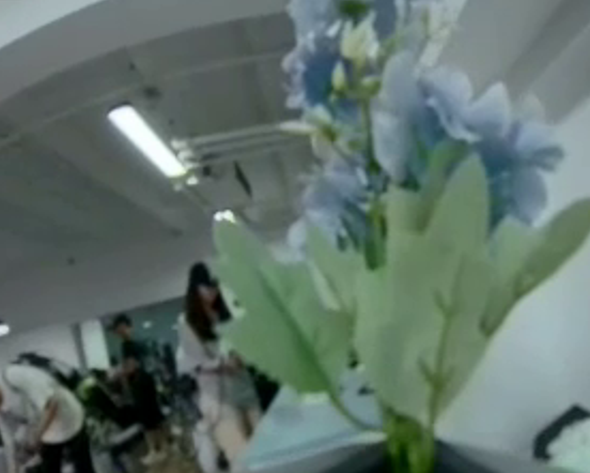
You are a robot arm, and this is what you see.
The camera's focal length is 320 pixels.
Q: Say the depth of the spot at pixel (110, 178). Measure in feet. Answer in a sentence.
A: That's 11.8 feet.
Q: Would you say the spot at pixel (144, 251) is behind the blue flower at (390, 103), depth-wise, from the camera's view?
A: yes
Q: If I'm looking through this camera, how far away is the spot at pixel (238, 52) (feet)? Answer in a sentence.
A: That's 8.3 feet.
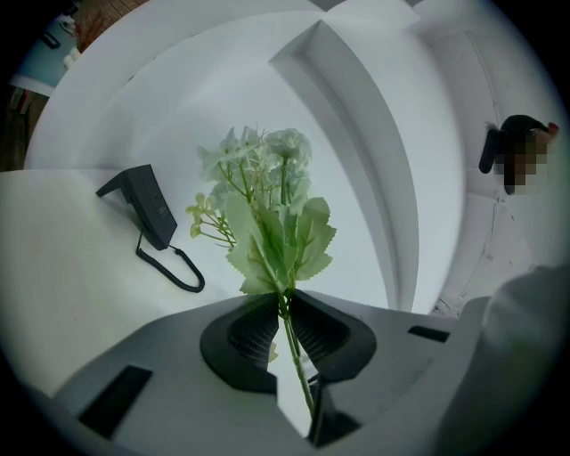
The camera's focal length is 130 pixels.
Q: Say the depth of the spot at pixel (190, 116). Measure in feet. Answer in a sentence.
A: That's 0.9 feet.
Q: Would you say the spot at pixel (401, 211) is behind the spot at pixel (200, 293), depth-wise, from the camera's view?
A: yes
Q: If I'm looking through this camera, how far away is the spot at pixel (316, 183) (feet)? Answer in a sentence.
A: That's 1.4 feet.
